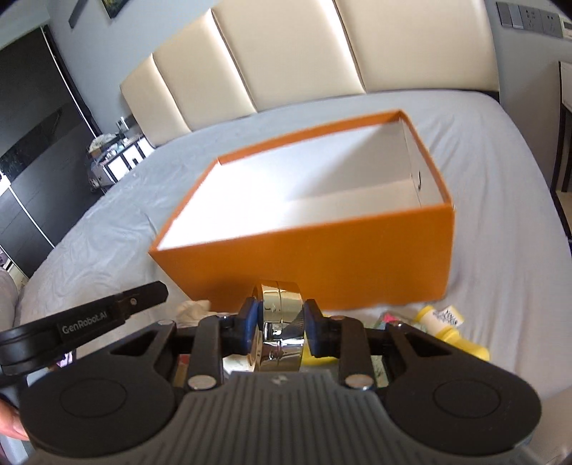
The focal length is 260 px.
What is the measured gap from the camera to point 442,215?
0.529 ft

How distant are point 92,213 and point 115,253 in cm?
70.7

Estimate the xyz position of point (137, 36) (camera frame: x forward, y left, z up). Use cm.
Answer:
(100.5, 81.1, 114.5)

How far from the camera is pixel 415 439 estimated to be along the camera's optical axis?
3.6 centimetres

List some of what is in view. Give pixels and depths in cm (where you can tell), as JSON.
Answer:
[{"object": "orange box", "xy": [322, 261], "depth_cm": 22.2}, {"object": "cream drawstring bag", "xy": [193, 308]}, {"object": "shiny gold metal disc", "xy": [281, 297], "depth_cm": 12.6}, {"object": "yellow bottle", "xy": [454, 340]}]

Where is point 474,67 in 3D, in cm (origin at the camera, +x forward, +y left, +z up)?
(50.5, -56.7, 51.0)

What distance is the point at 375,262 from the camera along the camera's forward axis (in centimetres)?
20.9

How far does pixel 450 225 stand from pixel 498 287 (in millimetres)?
124

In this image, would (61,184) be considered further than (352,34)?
Yes

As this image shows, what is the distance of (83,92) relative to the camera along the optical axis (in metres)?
1.559

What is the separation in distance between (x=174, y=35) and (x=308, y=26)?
641 millimetres

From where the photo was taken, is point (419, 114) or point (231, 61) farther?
point (231, 61)

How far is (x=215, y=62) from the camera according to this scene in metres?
0.914

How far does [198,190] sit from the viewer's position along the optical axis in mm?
368

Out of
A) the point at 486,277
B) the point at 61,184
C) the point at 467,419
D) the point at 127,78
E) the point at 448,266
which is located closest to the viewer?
the point at 467,419

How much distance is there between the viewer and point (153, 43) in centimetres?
101.5

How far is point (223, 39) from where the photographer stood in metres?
0.828

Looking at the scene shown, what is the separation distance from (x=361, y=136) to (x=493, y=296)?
0.264 meters
